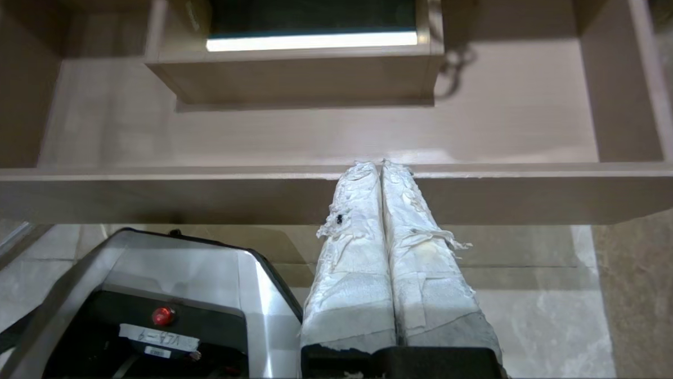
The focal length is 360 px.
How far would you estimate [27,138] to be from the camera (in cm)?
61.4

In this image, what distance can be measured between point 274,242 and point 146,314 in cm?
30.9

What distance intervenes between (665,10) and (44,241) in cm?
132.1

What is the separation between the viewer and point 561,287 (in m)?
0.726

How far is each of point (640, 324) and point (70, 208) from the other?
93.3 cm

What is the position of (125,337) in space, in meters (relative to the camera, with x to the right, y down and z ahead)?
(-0.325, 0.227, 0.560)

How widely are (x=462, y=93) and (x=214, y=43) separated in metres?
0.467

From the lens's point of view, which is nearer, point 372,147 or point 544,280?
point 372,147

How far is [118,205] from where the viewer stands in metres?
0.482

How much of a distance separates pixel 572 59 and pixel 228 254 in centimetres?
64.2

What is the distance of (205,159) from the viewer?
1.987 ft

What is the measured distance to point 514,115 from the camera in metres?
0.576

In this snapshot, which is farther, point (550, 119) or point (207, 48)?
point (207, 48)

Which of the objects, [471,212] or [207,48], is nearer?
[471,212]

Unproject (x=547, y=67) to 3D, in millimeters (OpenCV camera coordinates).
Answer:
(349, -202, 592)

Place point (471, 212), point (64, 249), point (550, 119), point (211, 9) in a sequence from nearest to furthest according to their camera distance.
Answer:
1. point (471, 212)
2. point (550, 119)
3. point (211, 9)
4. point (64, 249)

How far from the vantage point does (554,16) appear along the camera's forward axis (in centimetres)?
61.7

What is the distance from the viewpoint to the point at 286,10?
71.6cm

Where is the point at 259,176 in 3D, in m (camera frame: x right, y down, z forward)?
(-0.077, -0.013, 0.367)

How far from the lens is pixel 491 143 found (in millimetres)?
567

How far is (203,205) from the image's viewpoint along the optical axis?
46.8cm

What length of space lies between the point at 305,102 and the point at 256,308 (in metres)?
0.337

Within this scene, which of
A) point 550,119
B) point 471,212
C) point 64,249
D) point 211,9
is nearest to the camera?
point 471,212
